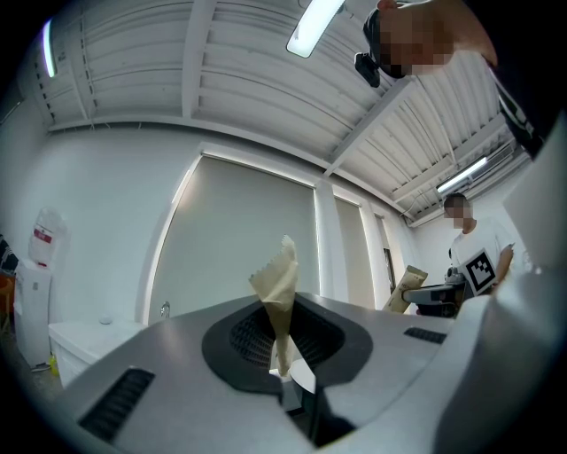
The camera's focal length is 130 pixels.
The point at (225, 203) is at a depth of 1.32 m.
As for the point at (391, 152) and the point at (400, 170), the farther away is the point at (400, 170).
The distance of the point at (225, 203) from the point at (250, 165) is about 0.66 m.
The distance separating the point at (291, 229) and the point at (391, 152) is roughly 2.09 m.
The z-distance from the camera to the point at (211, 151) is 1.40 m.
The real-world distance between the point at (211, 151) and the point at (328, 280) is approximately 2.06 m.
